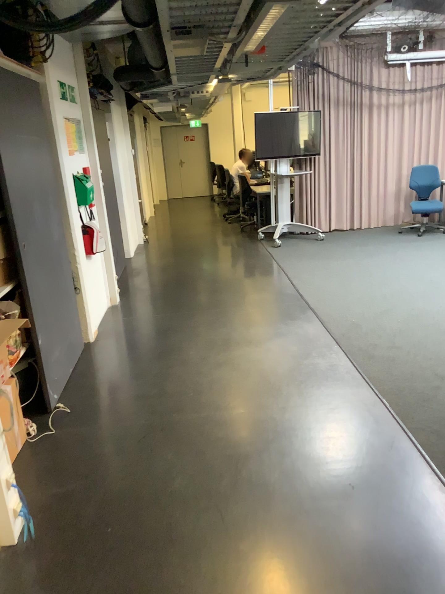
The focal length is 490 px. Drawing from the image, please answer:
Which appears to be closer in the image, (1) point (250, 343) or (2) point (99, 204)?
(1) point (250, 343)

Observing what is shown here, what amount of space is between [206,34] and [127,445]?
2.19 metres

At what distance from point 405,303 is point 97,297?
2825 mm

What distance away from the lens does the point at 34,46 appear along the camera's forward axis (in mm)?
3406

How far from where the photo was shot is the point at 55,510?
88.3 inches

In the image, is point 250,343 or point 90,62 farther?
point 90,62

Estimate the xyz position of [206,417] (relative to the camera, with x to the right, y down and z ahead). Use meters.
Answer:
(-0.09, 0.75, 2.90)

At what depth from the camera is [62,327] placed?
3.41 meters

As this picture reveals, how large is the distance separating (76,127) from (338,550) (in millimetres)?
3806

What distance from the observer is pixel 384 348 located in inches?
143

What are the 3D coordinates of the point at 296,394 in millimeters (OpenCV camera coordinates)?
(472, 652, 3088)

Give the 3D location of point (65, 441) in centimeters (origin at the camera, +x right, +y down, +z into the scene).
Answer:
(-88, 85, 277)

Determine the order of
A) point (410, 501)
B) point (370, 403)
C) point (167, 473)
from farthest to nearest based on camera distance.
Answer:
point (370, 403) > point (167, 473) > point (410, 501)

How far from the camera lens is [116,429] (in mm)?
2840

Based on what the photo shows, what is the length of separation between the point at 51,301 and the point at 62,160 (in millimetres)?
1169

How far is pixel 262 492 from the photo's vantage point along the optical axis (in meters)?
2.26

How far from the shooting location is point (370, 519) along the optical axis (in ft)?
6.77

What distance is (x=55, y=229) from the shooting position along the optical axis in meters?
3.50

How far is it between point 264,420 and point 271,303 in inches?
80.4

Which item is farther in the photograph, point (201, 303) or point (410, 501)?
point (201, 303)

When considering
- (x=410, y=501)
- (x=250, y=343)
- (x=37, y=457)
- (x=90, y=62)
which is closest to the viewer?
(x=410, y=501)

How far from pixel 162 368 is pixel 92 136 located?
2459 millimetres

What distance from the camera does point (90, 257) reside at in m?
4.39
